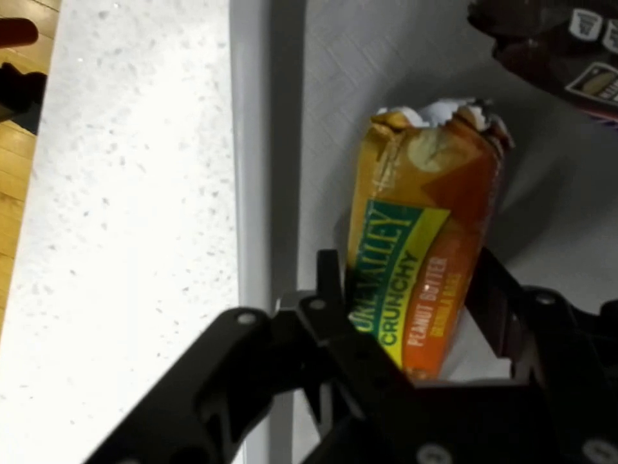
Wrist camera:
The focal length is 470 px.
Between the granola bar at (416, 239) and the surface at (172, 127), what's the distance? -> 9.2 cm.
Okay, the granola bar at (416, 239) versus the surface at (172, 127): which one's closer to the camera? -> The granola bar at (416, 239).
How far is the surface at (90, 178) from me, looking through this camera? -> 17.6 cm.
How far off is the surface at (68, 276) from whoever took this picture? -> 19.6 cm.
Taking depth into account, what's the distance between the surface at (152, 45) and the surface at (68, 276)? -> 10.2 cm.
